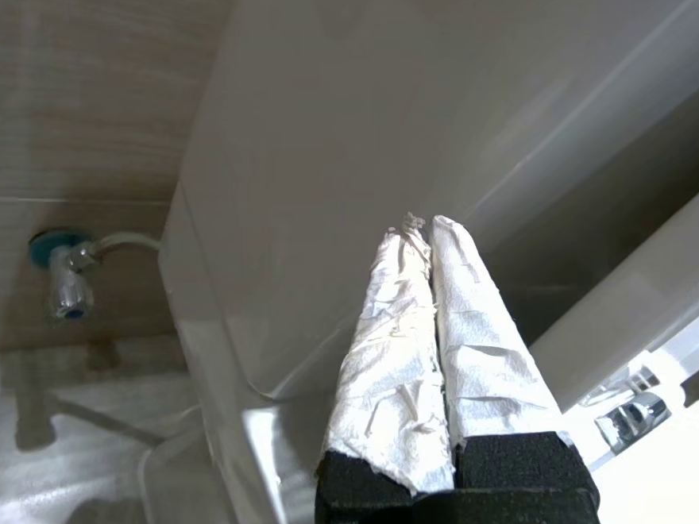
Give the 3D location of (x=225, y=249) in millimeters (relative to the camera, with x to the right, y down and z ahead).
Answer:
(-62, -6, 267)

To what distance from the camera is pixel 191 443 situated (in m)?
0.627

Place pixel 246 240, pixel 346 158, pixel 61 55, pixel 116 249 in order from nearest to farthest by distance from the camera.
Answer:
pixel 346 158
pixel 246 240
pixel 61 55
pixel 116 249

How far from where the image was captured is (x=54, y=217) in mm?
454

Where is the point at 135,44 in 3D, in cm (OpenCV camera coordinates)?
(-14.2, -14.4, 35.1)

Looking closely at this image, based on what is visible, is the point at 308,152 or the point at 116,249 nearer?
the point at 308,152

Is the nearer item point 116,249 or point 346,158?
point 346,158

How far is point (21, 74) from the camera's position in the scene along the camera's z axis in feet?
1.123

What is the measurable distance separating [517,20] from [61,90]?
338 millimetres

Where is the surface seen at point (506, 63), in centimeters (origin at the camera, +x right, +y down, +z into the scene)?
(4.0, -5.0, 12.9)

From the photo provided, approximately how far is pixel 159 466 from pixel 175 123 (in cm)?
39.2

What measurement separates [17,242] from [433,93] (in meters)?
0.445

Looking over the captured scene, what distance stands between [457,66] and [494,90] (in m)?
0.016

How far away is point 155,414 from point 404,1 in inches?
23.44

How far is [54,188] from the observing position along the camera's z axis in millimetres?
428

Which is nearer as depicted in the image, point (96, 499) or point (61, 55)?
point (61, 55)

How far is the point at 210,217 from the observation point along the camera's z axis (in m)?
0.282

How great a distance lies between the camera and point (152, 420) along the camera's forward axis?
2.048 ft

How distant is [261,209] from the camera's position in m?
0.236

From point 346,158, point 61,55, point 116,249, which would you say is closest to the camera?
point 346,158

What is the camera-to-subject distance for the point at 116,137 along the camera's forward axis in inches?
16.07

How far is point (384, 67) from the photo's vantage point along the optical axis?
167mm

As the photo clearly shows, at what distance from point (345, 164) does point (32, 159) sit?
322 mm
